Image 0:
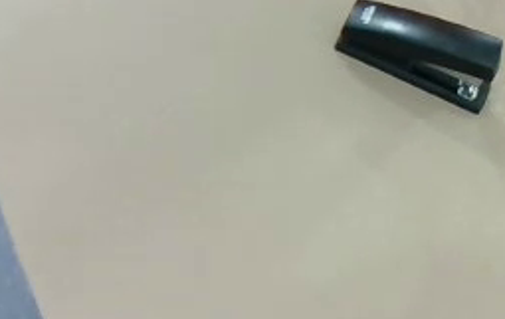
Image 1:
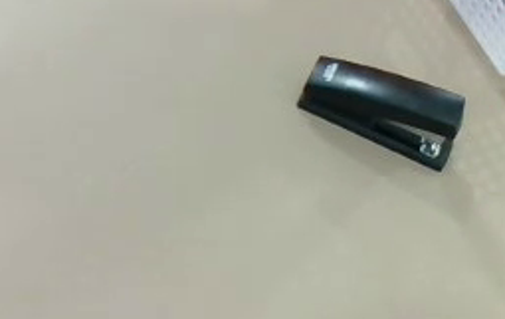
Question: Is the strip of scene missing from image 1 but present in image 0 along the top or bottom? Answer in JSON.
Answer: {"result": "bottom"}

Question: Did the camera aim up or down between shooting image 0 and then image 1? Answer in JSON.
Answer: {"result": "up"}

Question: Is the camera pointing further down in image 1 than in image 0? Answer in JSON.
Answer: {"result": "no"}

